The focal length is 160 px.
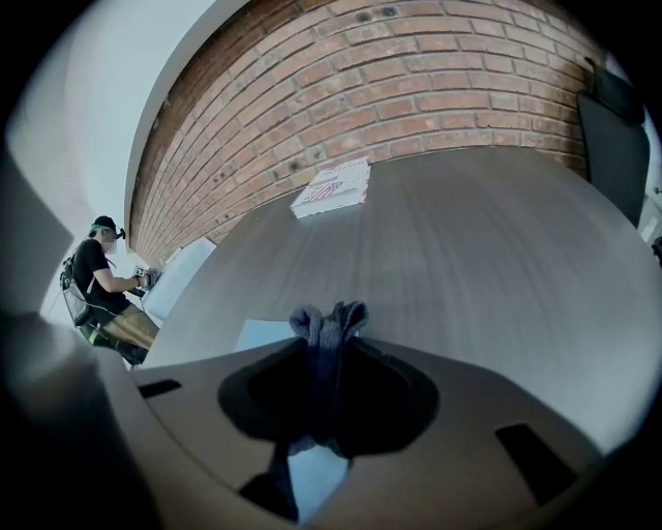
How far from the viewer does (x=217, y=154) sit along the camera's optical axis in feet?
1.61

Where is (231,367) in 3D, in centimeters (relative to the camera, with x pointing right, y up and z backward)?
(-4.1, -4.5, -5.2)

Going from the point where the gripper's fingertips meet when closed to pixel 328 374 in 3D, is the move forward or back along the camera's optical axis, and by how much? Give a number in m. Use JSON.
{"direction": "back", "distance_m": 0.019}

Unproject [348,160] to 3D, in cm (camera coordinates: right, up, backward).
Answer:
(6.1, 32.5, -45.2)

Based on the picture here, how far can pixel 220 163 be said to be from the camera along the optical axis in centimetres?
52.0

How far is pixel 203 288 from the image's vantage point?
1.114ft

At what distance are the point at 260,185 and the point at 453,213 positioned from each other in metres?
0.66

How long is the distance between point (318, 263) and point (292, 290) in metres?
0.05

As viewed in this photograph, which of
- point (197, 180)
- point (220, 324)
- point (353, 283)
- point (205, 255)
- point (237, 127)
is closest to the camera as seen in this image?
point (353, 283)

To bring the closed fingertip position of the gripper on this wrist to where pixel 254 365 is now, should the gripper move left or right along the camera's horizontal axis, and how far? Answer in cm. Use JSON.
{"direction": "left", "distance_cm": 2.6}

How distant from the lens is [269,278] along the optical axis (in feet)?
0.81

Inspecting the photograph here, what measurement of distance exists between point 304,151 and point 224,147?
341 mm

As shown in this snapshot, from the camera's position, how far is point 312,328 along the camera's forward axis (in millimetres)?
93

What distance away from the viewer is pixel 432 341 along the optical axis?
4.15 inches

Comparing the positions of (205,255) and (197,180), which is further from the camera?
(205,255)

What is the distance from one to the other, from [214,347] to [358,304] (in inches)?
9.27

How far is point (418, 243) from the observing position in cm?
17.7

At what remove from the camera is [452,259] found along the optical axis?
0.14m

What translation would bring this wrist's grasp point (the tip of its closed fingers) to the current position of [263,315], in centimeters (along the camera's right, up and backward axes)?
(-8.3, -2.0, -9.2)

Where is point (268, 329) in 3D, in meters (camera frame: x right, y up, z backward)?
(-0.071, -0.080, -0.168)

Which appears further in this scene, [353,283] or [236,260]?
[236,260]

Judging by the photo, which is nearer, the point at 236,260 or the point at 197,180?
the point at 236,260

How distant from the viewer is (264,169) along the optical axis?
52.2 centimetres

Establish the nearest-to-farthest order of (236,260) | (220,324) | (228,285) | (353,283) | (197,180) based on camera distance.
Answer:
(353,283), (220,324), (228,285), (236,260), (197,180)

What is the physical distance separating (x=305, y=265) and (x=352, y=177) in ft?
0.76

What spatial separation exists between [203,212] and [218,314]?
32.86 inches

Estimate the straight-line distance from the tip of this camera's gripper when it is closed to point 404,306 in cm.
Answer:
8.4
